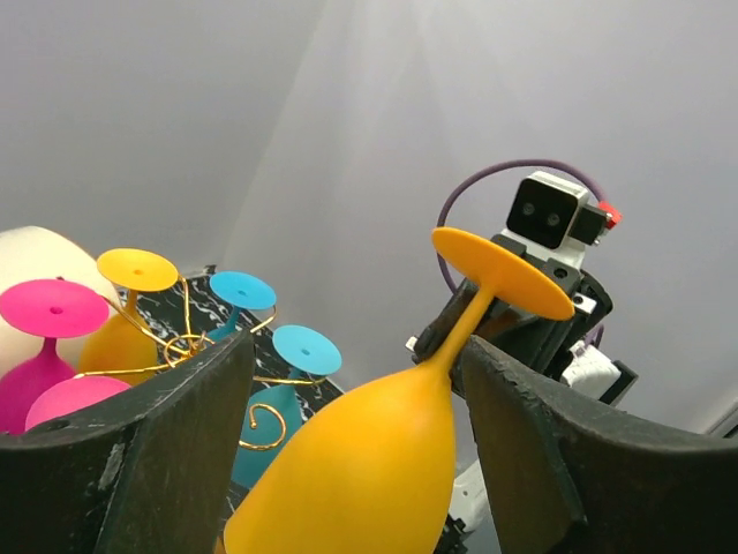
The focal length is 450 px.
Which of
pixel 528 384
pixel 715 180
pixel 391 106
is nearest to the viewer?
pixel 528 384

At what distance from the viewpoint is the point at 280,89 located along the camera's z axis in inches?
39.49

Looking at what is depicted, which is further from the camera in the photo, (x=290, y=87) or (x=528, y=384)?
(x=290, y=87)

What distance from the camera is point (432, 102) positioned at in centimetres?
83.6

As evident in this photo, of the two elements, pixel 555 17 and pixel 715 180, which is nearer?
pixel 715 180

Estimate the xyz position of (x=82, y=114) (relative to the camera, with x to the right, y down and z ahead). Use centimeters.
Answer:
(-44.6, -26.5, 71.5)

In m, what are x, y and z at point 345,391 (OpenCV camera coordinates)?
(-0.036, 0.260, 1.054)

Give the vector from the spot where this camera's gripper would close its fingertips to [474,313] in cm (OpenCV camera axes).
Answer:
(5.5, -0.3, 6.3)

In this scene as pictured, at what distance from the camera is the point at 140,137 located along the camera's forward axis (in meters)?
0.814

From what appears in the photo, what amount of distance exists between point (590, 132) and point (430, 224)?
0.312 metres

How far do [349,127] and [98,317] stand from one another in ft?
2.289

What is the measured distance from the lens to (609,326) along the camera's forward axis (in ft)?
2.493

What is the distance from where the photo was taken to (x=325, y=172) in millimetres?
991

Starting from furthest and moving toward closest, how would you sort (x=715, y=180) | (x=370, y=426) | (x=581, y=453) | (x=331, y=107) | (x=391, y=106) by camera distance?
(x=331, y=107) → (x=391, y=106) → (x=715, y=180) → (x=370, y=426) → (x=581, y=453)

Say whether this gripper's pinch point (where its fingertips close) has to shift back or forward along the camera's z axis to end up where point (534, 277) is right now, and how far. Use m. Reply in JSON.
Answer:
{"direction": "forward", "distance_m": 0.044}

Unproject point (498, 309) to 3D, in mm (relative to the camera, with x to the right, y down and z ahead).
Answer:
(72, 16, 237)

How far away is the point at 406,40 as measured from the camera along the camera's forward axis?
849 mm

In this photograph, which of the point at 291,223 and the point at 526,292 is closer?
the point at 526,292

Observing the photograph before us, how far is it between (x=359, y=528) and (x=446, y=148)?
76.4cm

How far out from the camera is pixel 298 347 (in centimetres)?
45.7

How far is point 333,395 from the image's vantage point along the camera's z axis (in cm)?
97.9

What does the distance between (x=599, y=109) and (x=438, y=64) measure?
0.949ft

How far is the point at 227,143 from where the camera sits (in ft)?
3.222

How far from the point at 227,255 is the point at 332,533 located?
3.571 feet

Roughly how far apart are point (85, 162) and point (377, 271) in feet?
1.877

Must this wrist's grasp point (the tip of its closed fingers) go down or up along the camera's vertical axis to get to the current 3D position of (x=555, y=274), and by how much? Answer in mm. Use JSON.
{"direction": "up", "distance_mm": 23}

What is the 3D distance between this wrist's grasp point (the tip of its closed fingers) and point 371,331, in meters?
0.848
